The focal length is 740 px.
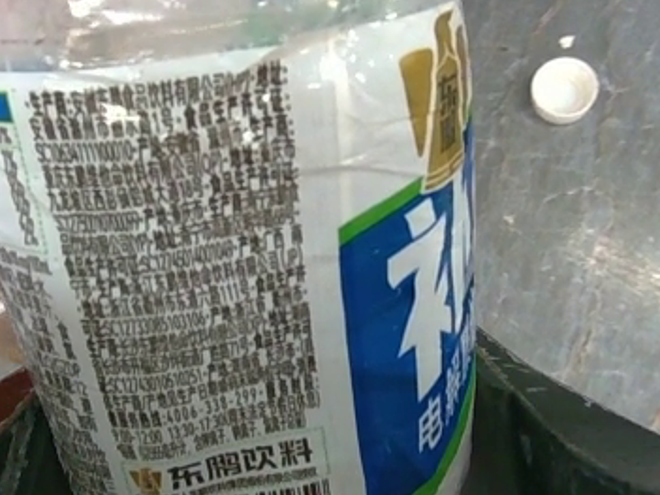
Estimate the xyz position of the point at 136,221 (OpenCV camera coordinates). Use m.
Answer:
(-0.019, -0.003, 0.071)

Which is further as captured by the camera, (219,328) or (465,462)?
(465,462)

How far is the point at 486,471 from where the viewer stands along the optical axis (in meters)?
0.11

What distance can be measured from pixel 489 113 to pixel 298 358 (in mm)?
328

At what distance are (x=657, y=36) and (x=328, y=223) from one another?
0.36 metres

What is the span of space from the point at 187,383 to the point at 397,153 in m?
0.03

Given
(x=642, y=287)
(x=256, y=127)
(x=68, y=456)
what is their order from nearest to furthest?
(x=256, y=127), (x=68, y=456), (x=642, y=287)

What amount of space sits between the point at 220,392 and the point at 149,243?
0.064 ft

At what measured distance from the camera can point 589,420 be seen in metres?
0.09

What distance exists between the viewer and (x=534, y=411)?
0.09 m

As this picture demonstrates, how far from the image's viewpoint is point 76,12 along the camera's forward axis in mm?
66

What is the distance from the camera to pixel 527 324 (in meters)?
0.37

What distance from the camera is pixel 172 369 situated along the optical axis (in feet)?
0.26

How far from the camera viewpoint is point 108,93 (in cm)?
6.6

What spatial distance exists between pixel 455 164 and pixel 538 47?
334 millimetres

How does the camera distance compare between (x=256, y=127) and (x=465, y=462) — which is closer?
(x=256, y=127)

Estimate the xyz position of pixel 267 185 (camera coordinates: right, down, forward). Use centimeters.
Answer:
(-0.6, -0.6, 7.2)

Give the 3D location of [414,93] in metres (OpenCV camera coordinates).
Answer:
(0.008, -0.016, 0.074)

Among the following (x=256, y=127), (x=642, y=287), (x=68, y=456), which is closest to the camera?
(x=256, y=127)

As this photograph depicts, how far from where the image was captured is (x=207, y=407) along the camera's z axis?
0.08 metres

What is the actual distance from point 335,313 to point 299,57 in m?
0.03

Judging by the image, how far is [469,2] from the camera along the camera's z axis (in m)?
0.40
